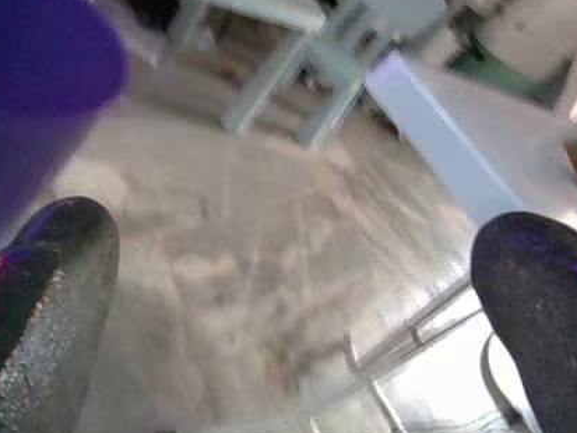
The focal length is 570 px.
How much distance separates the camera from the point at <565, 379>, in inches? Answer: around 3 inches
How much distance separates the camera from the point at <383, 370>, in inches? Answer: around 38 inches
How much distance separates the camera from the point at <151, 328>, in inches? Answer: around 42 inches
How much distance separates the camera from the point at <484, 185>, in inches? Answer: around 19 inches
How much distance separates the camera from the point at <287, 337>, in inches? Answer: around 51 inches
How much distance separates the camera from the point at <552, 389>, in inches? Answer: around 3 inches
